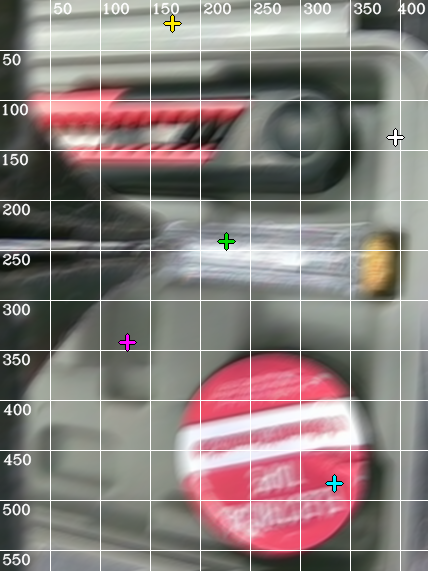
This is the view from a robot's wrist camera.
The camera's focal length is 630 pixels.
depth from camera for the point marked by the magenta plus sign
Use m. 0.166
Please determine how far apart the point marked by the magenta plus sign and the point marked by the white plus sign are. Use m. 0.084
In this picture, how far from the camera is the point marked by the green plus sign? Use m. 0.147
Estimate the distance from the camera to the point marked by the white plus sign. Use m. 0.134
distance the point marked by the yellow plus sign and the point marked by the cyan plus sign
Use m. 0.111
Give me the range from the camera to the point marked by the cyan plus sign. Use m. 0.132
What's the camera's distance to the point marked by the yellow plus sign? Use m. 0.149
